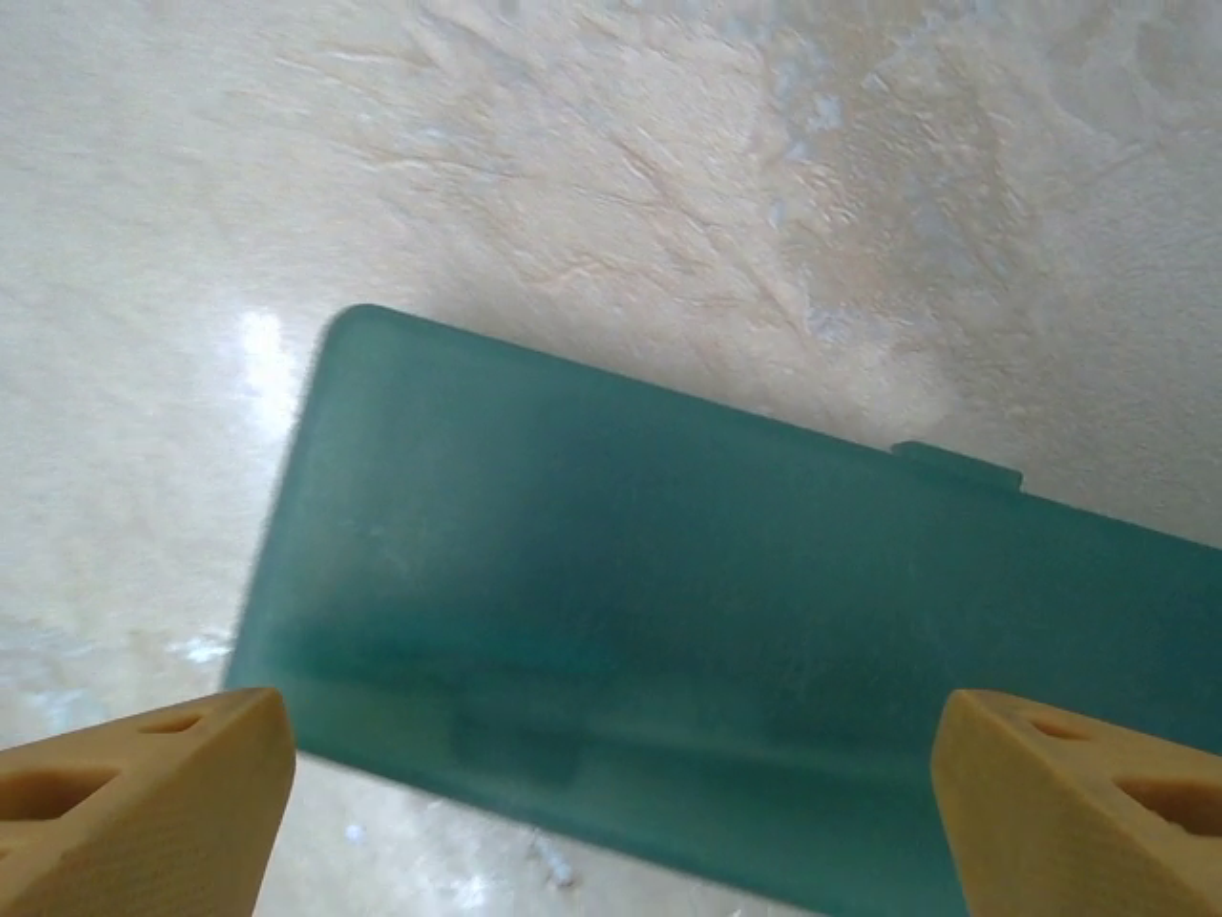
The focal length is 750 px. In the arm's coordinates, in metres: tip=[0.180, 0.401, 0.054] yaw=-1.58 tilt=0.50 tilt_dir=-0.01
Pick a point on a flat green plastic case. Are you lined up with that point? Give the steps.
Flat green plastic case: pixel (667, 631)
Where the gripper would land: (612, 684)
Gap right in the picture ≈ 0.008 m
Gap up in the picture ≈ 0.008 m
Picture right, in the arm's axes = (cos(yaw), sin(yaw)) = (cos(-1.58), sin(-1.58)) = (-0.009, -1.000)
Picture up, in the arm's axes = (-sin(yaw), cos(yaw)) = (1.000, -0.009)
Move = gap right * picture right + gap up * picture up = 0.008 * (-0.009, -1.000) + 0.008 * (1.000, -0.009) = (0.008, -0.008) m
New position = tip + move = (0.180, 0.401) + (0.008, -0.008) = (0.188, 0.393) m
Distance to move = sqrt(0.008^2 + (-0.008)^2) = 0.011 m
Lined up (within 0.02 m)? 0.011 < 0.02, so yes
